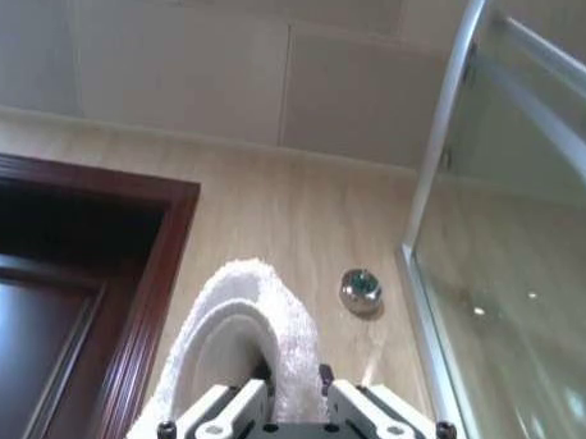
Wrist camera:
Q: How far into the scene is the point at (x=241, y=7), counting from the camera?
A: 108.1 centimetres
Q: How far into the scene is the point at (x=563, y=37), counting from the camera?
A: 102.3 centimetres
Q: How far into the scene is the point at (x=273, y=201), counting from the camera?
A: 107.2 centimetres
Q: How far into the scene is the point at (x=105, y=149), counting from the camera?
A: 113.0 centimetres
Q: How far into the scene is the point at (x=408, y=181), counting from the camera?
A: 123.4 centimetres
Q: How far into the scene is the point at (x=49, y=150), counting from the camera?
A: 109.2 centimetres
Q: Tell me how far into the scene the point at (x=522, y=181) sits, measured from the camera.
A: 64.3 centimetres
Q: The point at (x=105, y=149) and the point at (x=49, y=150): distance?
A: 14.6 centimetres
